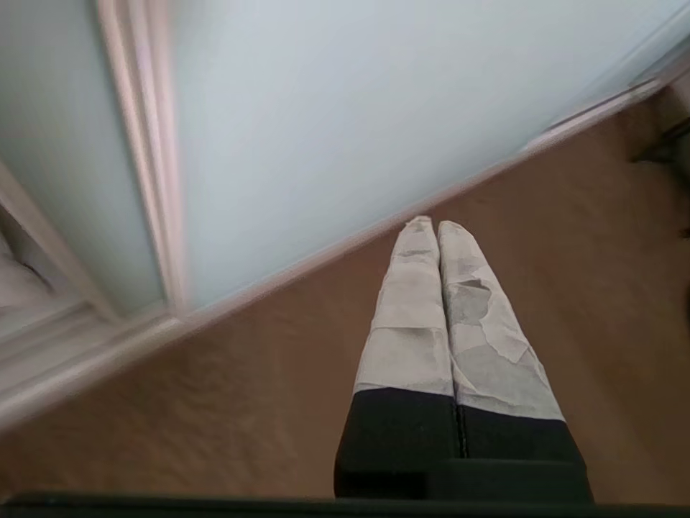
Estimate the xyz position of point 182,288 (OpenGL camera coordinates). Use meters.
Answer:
(-0.213, -0.040, -0.638)

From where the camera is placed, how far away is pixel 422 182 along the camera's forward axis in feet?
2.75

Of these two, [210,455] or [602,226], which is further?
[602,226]

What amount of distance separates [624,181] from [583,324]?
0.49 metres

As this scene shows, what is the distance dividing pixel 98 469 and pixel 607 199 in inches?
52.50

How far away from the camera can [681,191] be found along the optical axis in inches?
53.24

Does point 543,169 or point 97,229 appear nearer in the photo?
point 97,229

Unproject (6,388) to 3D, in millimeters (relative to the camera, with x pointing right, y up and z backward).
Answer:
(-476, -184, -702)

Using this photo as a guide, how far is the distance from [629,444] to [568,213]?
1.974 ft

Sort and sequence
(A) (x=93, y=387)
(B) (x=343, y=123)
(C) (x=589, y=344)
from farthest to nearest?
(C) (x=589, y=344), (A) (x=93, y=387), (B) (x=343, y=123)

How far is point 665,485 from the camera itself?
105.2cm

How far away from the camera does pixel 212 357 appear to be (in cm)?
85.7

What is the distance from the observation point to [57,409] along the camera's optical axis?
76.9 centimetres

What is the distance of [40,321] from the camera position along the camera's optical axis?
2.425 feet

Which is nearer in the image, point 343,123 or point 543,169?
point 343,123

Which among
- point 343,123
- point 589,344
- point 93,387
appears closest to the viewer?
point 343,123

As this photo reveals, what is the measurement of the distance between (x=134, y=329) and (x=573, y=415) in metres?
0.94

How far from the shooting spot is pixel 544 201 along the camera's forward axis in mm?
1189

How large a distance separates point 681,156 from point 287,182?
4.732 feet

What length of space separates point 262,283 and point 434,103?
1.630ft

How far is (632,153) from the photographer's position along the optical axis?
1335mm

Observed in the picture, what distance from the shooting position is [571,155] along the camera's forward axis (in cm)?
126.1

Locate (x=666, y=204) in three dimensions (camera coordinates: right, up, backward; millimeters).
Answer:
(983, 166, -1318)
